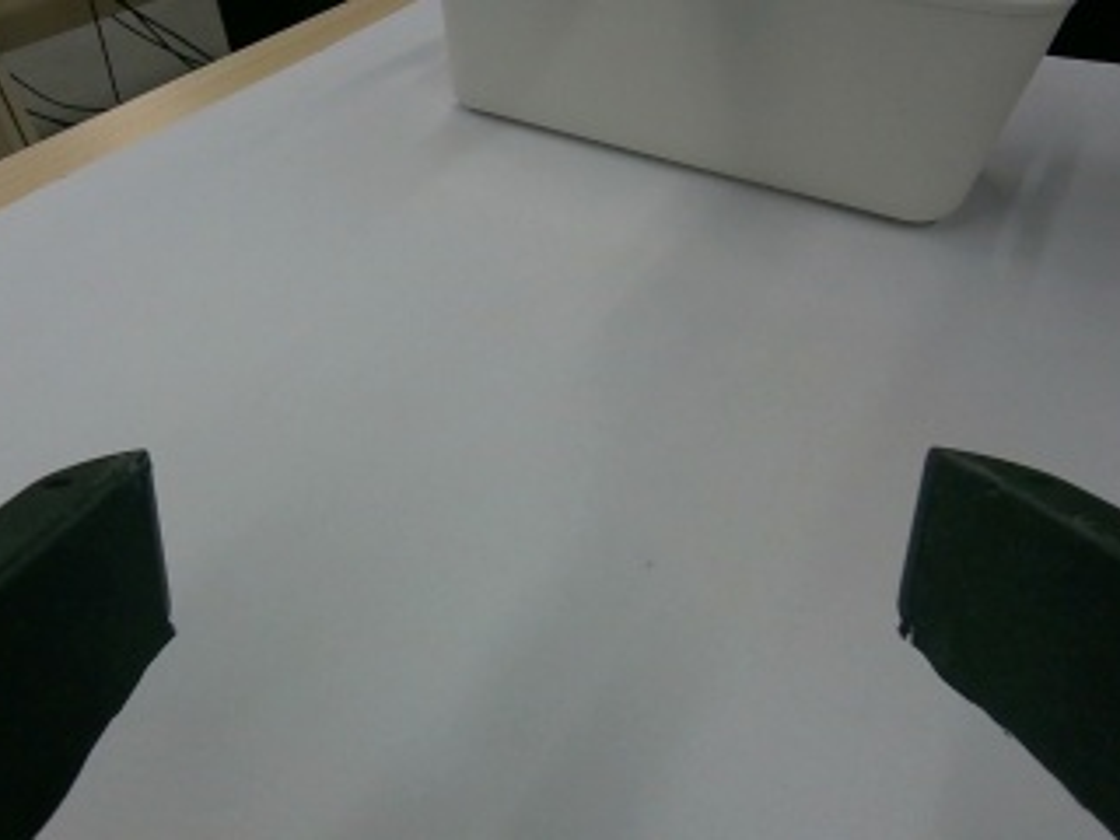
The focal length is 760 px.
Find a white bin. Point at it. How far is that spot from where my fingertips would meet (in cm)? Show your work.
Where the fingertips would meet: at (537, 470), depth ≈ 11.4 cm
White bin: at (841, 99), depth ≈ 31.5 cm
Forward = object depth − fingertip depth = 31.5 − 11.4 = 20.1 cm
Right of the fingertips ≈ 14.4 cm
Down from the fingertips ≈ -14.1 cm
Total distance = √(forward² + right² + down²) = √(20.1² + 14.4² + (-14.1)²) = 28.5 cm
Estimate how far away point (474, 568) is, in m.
0.224
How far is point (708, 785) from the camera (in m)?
0.180
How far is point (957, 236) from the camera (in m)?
0.337
